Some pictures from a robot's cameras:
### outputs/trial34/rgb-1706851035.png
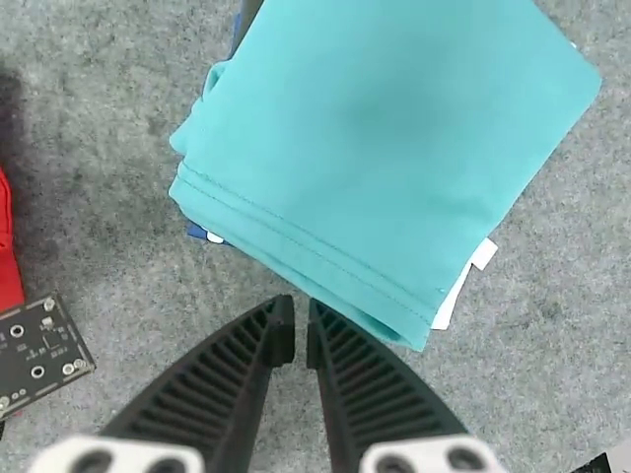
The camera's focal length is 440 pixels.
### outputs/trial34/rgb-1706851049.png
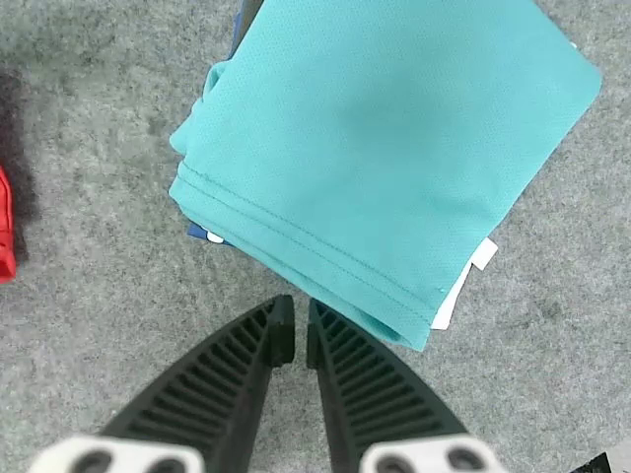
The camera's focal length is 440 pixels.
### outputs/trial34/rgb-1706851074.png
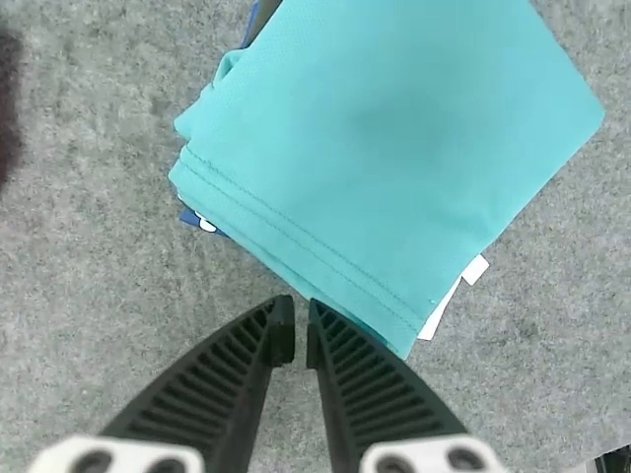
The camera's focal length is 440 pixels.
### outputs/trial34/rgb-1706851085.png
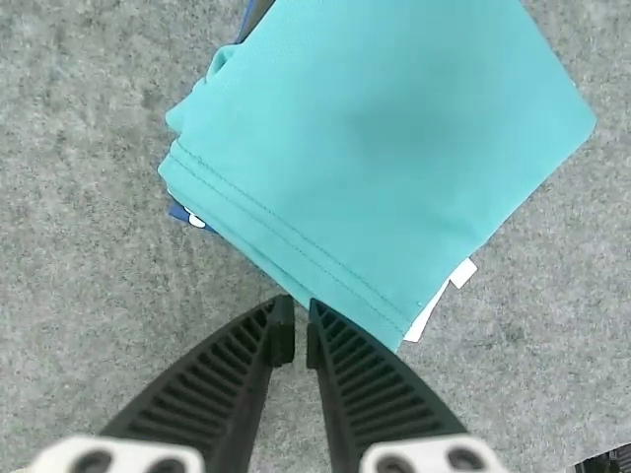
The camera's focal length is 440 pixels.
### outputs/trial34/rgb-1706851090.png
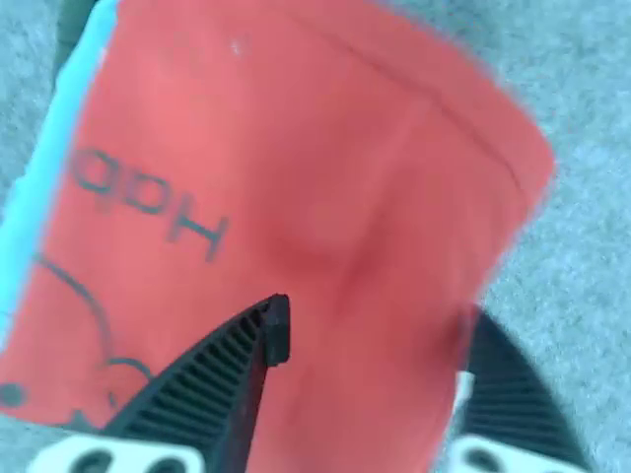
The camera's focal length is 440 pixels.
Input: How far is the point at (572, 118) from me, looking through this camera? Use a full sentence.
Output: The point at (572, 118) has a depth from the camera of 24.8 cm.
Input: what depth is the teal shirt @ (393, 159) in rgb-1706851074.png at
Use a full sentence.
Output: Relative to the camera, the teal shirt @ (393, 159) in rgb-1706851074.png sits at a depth of 19.8 cm.
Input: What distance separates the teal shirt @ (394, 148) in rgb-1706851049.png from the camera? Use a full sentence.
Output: The z-distance from the camera to the teal shirt @ (394, 148) in rgb-1706851049.png is 19.6 cm.
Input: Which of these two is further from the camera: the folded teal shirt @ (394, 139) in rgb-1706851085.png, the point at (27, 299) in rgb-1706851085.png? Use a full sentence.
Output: Between the folded teal shirt @ (394, 139) in rgb-1706851085.png and the point at (27, 299) in rgb-1706851085.png, the more distant from the lens is the point at (27, 299) in rgb-1706851085.png.
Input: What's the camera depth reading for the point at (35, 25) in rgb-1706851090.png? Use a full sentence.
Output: Along the camera's viewing axis, the point at (35, 25) in rgb-1706851090.png is 21.0 cm out.
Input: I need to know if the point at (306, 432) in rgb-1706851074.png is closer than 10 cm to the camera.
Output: No.
